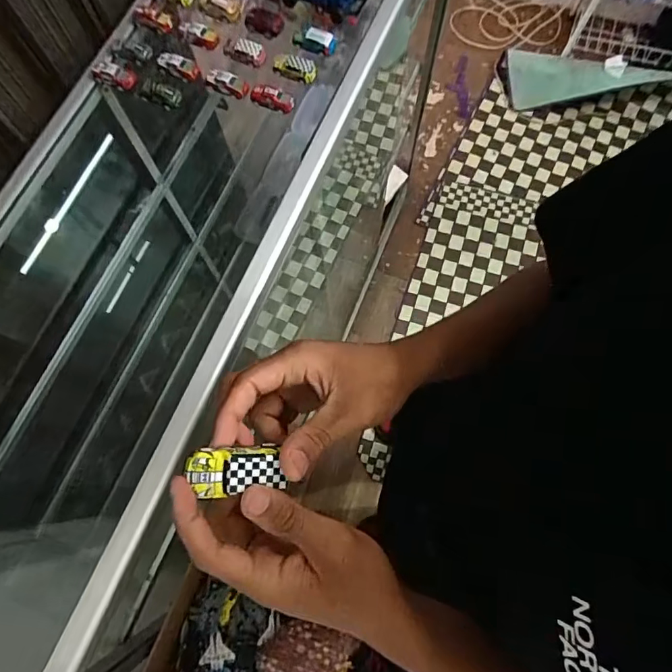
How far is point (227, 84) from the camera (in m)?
0.670
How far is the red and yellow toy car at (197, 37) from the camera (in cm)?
72.6
